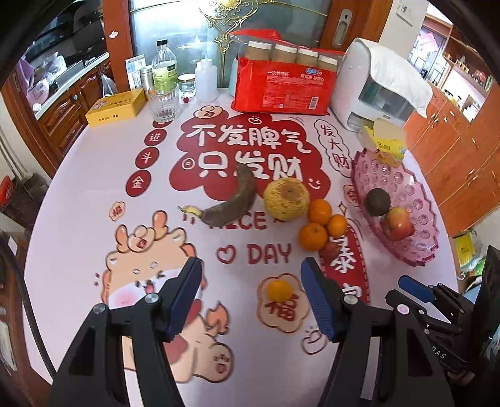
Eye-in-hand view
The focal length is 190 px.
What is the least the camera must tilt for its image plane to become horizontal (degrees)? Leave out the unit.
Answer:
32
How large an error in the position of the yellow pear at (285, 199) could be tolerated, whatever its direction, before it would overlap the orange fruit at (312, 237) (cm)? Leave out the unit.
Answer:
1.6
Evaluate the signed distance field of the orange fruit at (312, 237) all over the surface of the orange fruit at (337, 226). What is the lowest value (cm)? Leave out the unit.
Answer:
1.5
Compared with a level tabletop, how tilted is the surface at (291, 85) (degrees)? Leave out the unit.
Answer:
84
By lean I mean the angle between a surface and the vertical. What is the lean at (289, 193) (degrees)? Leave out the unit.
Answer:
79
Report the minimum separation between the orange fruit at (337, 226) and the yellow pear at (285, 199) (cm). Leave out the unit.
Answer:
4.9
